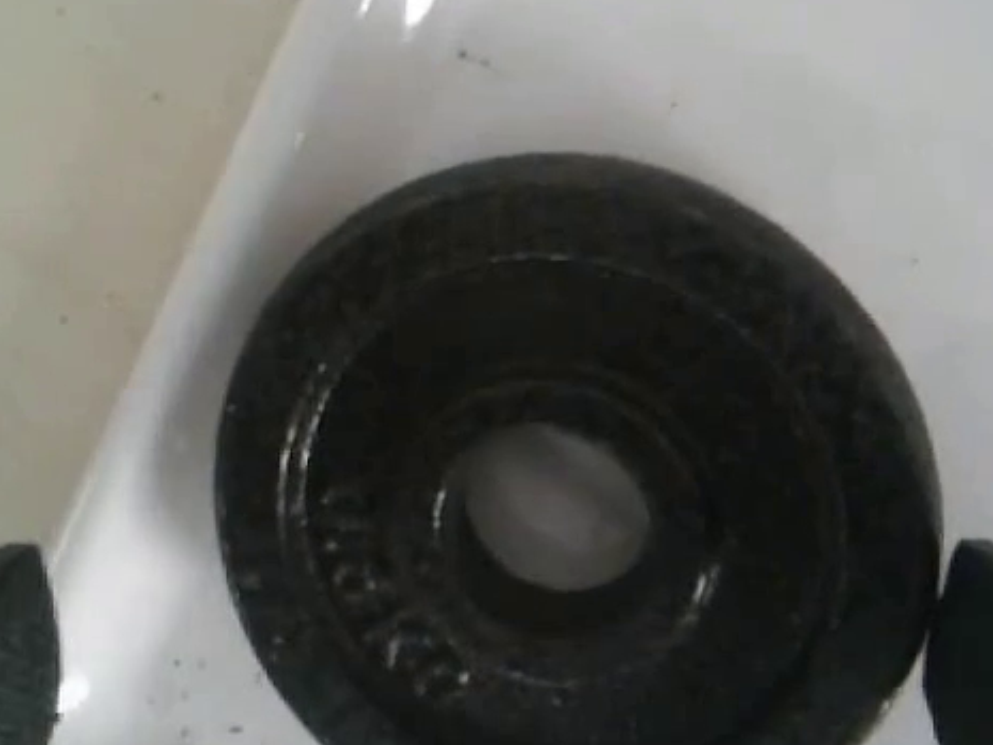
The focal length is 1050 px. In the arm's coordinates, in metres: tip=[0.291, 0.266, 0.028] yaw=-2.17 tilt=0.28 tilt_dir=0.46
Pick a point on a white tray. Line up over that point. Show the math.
White tray: at (919, 60)
Going straight down, the gripper lands at: (498, 602)
Gap right in the image: about 0.042 m
Gap up in the image: about 0.064 m
Image right, in the arm's axes = (cos(yaw), sin(yaw)) = (cos(-2.17), sin(-2.17)) = (-0.564, -0.826)
Image up, in the arm's axes = (-sin(yaw), cos(yaw)) = (0.826, -0.564)
Move = gap right * image right + gap up * image up = 0.042 * (-0.564, -0.826) + 0.064 * (0.826, -0.564) = (0.029, -0.071) m
Goal = tip + move = (0.291, 0.266) + (0.029, -0.071) = (0.320, 0.195) m
Distance to move = sqrt(0.029^2 + (-0.071)^2) = 0.077 m
Already lined up (within 0.02 m)? 0.077 >= 0.02, so no
